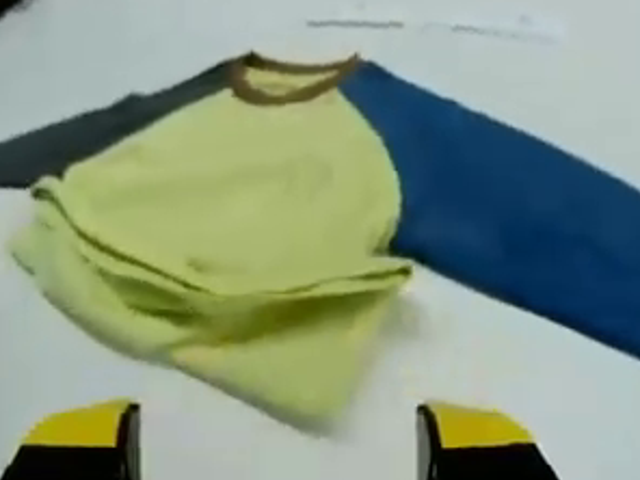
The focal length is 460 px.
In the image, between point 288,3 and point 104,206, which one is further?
point 288,3

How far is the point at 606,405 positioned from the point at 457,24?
396mm

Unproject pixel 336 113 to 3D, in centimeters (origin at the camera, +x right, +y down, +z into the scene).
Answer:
(1.4, -10.4, 36.7)

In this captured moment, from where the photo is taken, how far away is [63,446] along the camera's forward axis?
0.079 m

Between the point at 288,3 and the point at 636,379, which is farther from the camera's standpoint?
the point at 288,3

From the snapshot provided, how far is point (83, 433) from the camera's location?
0.084 meters

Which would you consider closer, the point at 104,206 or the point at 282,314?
the point at 282,314

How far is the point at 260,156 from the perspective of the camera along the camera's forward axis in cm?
35.2

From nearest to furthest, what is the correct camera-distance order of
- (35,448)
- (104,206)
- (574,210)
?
(35,448), (574,210), (104,206)

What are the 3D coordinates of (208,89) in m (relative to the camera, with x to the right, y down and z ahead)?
(-0.113, -0.154, 0.442)

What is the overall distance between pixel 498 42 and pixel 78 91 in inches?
21.23

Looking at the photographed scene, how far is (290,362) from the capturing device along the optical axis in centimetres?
22.3

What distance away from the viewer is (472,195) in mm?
282

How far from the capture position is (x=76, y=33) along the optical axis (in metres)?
0.780

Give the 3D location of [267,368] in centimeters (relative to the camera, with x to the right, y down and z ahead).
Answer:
(-2.6, 6.5, 22.5)

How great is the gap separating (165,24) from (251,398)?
626mm

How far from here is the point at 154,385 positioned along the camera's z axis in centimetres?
24.7

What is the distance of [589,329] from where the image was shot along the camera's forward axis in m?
0.209

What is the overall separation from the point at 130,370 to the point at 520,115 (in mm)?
330

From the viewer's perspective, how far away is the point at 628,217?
9.51 inches

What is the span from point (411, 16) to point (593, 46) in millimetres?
207

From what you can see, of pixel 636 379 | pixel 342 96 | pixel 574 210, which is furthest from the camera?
pixel 342 96

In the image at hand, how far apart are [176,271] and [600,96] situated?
354 mm
